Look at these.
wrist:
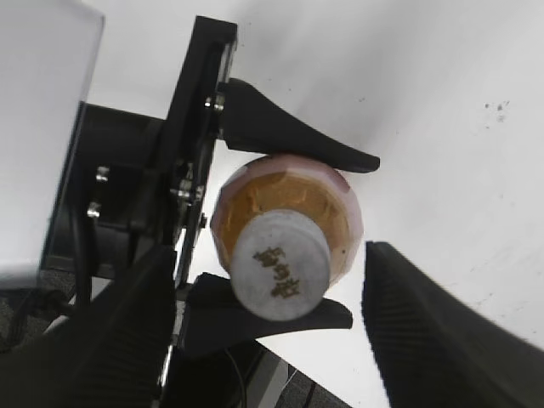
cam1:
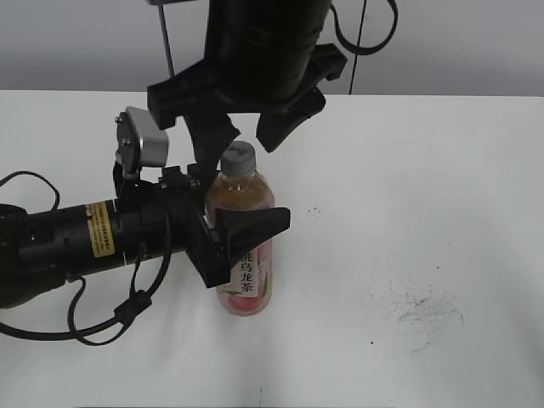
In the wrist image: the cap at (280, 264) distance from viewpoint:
4 inches.
